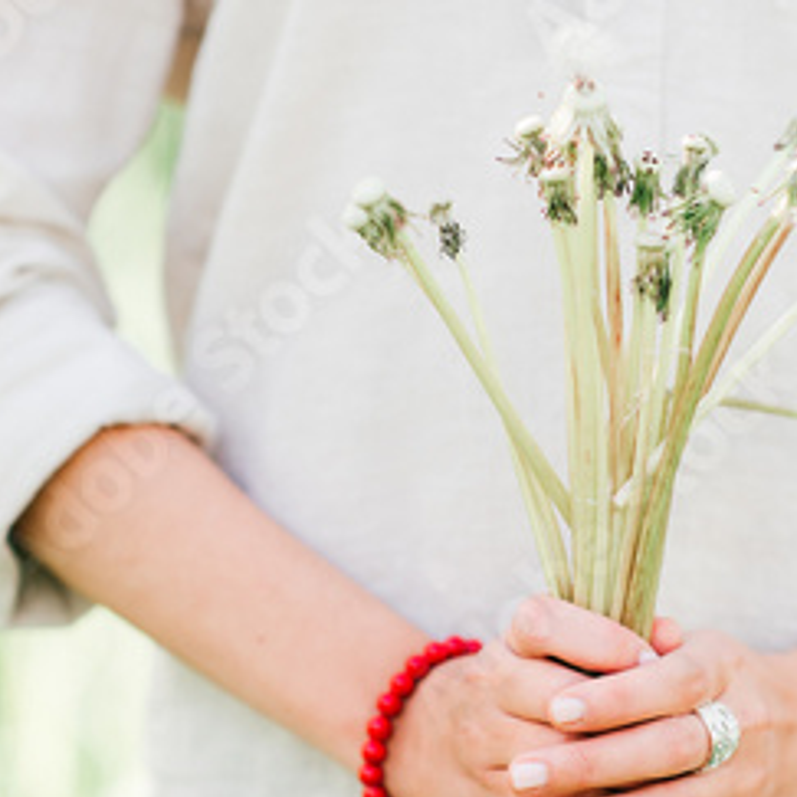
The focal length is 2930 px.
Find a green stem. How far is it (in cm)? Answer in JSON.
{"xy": [487, 382], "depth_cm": 105.9}
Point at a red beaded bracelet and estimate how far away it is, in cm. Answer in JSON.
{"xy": [391, 716], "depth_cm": 110.9}
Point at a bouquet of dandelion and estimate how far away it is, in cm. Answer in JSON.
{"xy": [624, 454], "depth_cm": 106.6}
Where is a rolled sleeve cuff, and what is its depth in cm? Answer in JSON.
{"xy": [24, 441], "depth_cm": 113.4}
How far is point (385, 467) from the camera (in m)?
1.17
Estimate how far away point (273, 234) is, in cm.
119.8
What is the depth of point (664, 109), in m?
1.16
